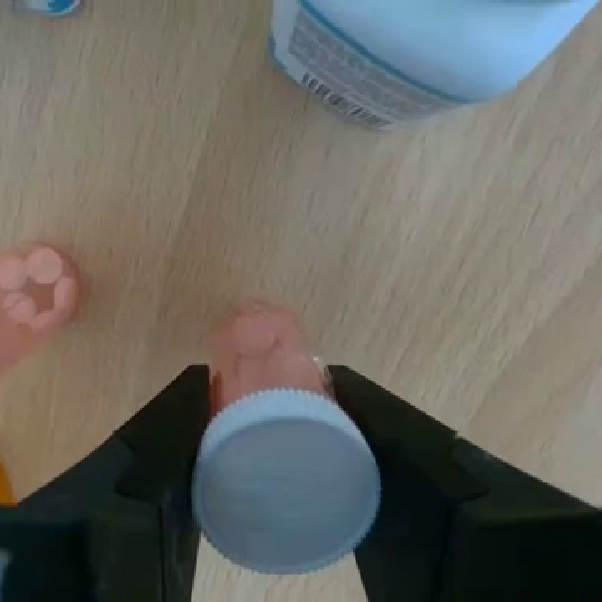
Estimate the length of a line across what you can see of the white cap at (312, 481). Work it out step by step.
Physical size ≈ 2.5 cm
Endpoints: (194, 481), (378, 481)
Size in pixels = 378 − 194 = 184 px
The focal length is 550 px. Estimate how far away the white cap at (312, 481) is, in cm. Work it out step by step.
Depth = focal length × physical size ÷ size in pixels = 550 × 2.5 ÷ 184 = 7.5 cm
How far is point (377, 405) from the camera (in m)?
0.086
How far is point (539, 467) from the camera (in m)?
0.140
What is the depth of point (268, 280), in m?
0.134
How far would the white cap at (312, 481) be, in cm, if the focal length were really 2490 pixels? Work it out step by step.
Depth = focal length × physical size ÷ size in pixels = 2490 × 2.5 ÷ 184 = 33.8 cm
